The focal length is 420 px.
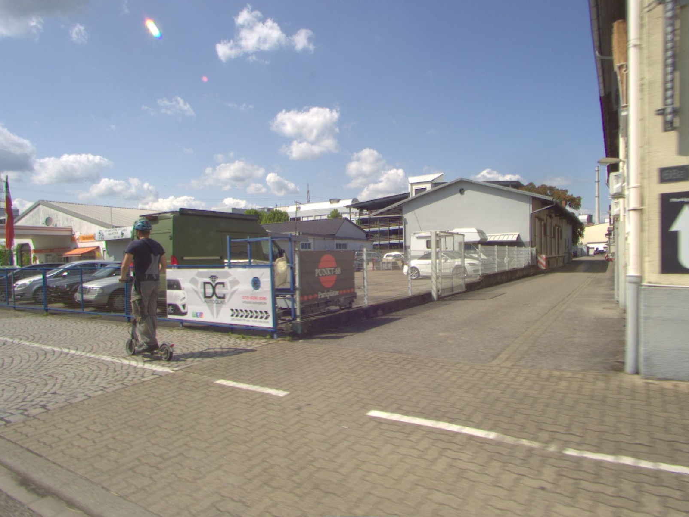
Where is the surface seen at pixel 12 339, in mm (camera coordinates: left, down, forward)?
(6331, 1490, 8145)

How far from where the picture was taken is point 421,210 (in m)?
36.5

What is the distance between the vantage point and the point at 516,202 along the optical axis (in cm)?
3229

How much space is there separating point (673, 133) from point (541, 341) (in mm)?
3651

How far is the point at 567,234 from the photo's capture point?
53794mm

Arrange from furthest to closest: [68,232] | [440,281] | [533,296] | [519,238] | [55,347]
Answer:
[68,232] → [519,238] → [533,296] → [440,281] → [55,347]

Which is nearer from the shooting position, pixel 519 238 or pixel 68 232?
pixel 519 238

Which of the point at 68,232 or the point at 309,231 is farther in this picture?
the point at 309,231

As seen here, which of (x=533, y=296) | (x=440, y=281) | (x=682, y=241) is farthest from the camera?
(x=533, y=296)

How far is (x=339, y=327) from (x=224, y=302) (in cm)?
233

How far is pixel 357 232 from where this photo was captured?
7339 cm

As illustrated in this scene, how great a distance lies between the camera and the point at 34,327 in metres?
9.51

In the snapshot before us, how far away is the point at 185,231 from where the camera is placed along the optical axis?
10583 mm

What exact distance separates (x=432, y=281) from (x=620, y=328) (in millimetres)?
5945

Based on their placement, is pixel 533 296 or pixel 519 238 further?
pixel 519 238

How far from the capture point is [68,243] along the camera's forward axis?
148ft

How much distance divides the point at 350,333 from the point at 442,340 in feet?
5.92

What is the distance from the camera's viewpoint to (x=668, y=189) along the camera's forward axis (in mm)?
4333

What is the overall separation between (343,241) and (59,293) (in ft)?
183

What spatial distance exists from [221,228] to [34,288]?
852cm

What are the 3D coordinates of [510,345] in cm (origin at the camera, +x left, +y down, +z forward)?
(-265, 133, 668)

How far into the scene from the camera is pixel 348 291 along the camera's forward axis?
931cm

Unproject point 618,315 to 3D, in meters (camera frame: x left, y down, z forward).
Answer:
(-6.26, 1.24, 9.53)
